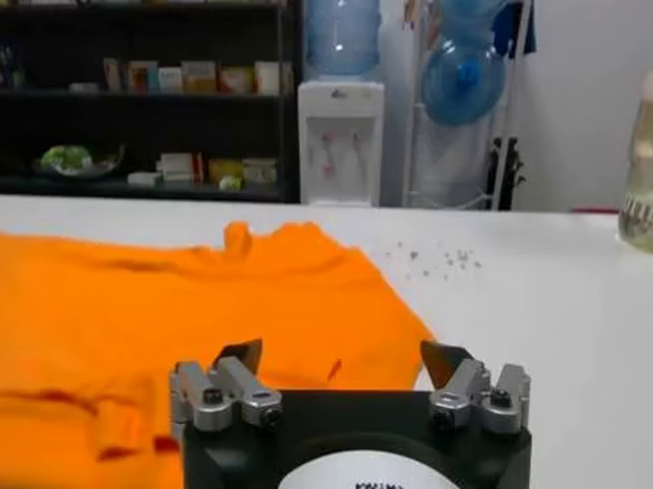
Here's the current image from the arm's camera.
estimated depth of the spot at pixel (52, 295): 422 mm.
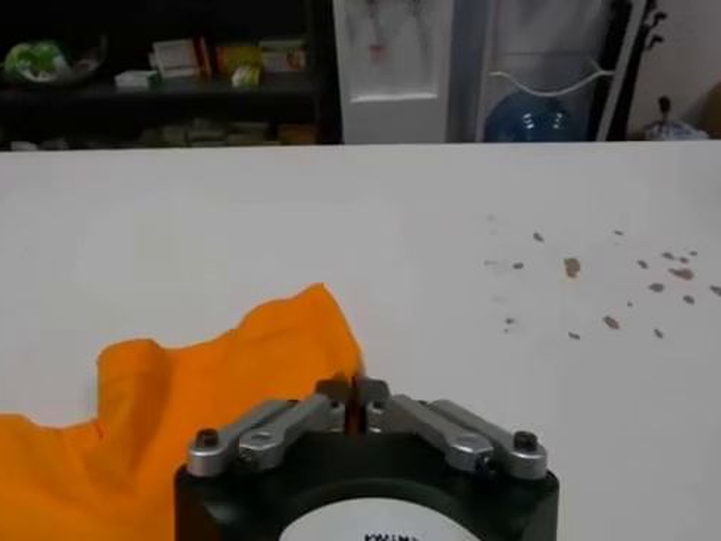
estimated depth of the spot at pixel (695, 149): 376 mm.
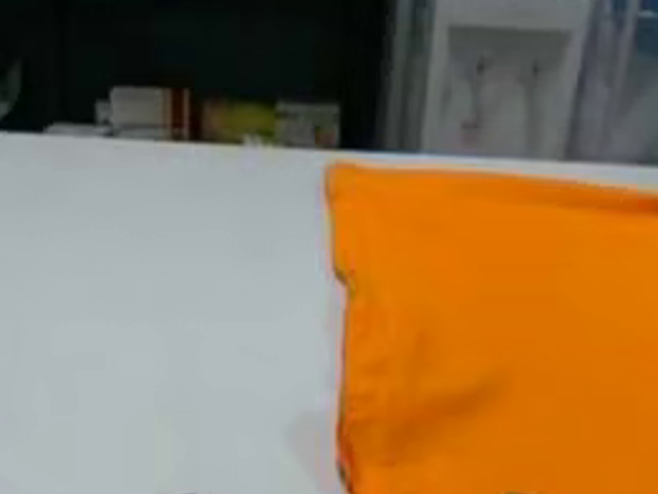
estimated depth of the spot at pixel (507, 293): 453 mm.
